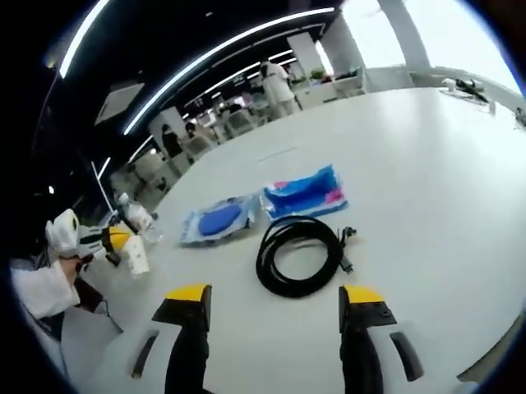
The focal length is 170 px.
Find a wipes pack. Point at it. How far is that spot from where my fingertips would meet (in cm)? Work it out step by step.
Where the fingertips would meet: at (285, 275), depth ~ 12.8 cm
Wipes pack: at (313, 196), depth ~ 27.9 cm
Ahead = object depth - fingertip depth = 27.9 - 12.8 = 15.1 cm
Right of the fingertips ~ 5.8 cm
Down from the fingertips ~ -6.9 cm
Total distance = sqrt(ahead**2 + right**2 + down**2) = sqrt(15.1**2 + 5.8**2 + (-6.9)**2) = 17.6 cm
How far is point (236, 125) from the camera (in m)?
2.625
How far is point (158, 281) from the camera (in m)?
0.293
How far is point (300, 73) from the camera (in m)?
4.093
